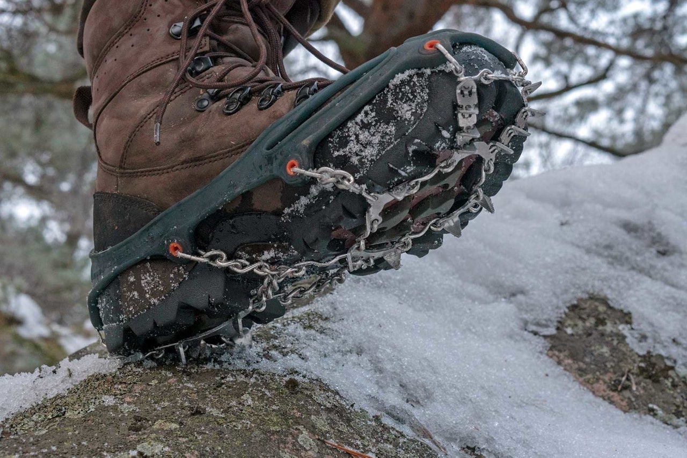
Actual length of the boot sole at column 333, row 217, please. Report lengths in centimetres. Round it.
30
Actual length of the teal rubber frame at column 273, row 157, please. Report lengths in centimetres. Round it.
28
